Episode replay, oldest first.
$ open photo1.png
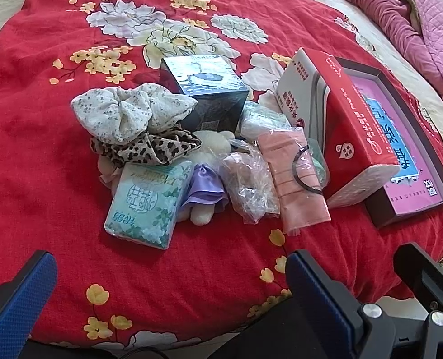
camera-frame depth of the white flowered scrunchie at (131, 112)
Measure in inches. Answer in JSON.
{"answer_in": 7.8}
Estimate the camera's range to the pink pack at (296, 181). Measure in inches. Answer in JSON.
{"answer_in": 9.5}
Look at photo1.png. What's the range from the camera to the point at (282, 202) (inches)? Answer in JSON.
{"answer_in": 9.6}
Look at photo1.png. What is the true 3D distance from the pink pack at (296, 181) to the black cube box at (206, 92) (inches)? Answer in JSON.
{"answer_in": 4.7}
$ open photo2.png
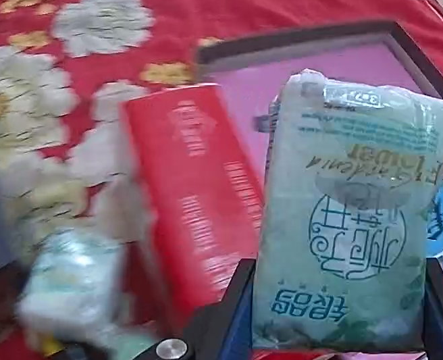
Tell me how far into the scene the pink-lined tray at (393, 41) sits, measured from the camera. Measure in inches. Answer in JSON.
{"answer_in": 15.8}
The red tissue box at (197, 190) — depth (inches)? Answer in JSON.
{"answer_in": 8.7}
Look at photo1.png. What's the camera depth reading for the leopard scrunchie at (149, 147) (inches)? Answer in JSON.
{"answer_in": 7.8}
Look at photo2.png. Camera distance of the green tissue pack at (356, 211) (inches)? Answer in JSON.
{"answer_in": 3.9}
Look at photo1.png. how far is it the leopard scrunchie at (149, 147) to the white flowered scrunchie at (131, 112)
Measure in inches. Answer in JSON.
{"answer_in": 1.3}
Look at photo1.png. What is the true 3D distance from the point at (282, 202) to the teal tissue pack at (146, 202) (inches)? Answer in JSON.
{"answer_in": 4.6}
